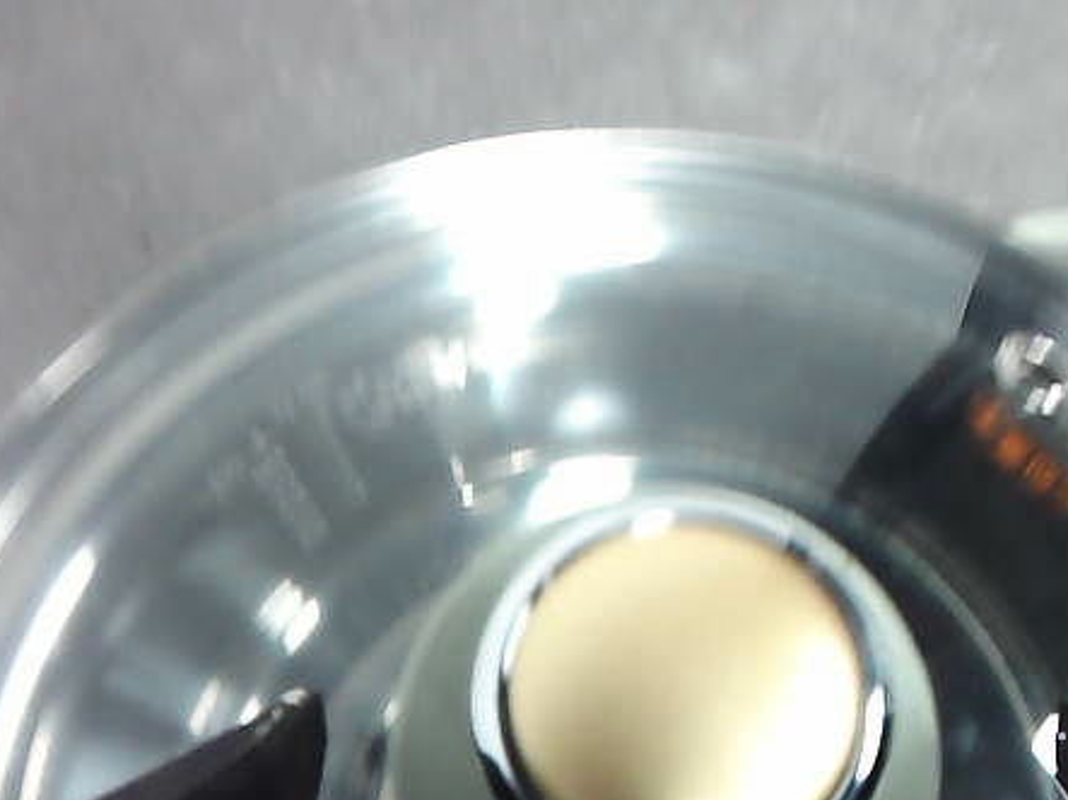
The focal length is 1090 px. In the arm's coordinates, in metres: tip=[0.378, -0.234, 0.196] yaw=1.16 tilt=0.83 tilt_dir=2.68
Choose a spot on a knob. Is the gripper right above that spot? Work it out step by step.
Knob: pixel (688, 697)
Going straight down, the gripper lands at: (697, 723)
Offset right in the image: about -0.001 m
Offset up in the image: about -0.002 m
Image right, in the arm's axes = (cos(yaw), sin(yaw)) = (cos(1.16), sin(1.16)) = (0.399, 0.917)
Image up, in the arm's axes = (-sin(yaw), cos(yaw)) = (-0.917, 0.399)
Move = offset right * image right + offset up * image up = -0.001 * (0.399, 0.917) + (-0.002) * (-0.917, 0.399) = (0.001, -0.002) m
Target = tip + move = (0.378, -0.234) + (0.001, -0.002) = (0.379, -0.236) m
Distance to move = sqrt(0.001^2 + (-0.002)^2) = 0.002 m
Lined up (within 0.02 m)? 0.002 < 0.02, so yes
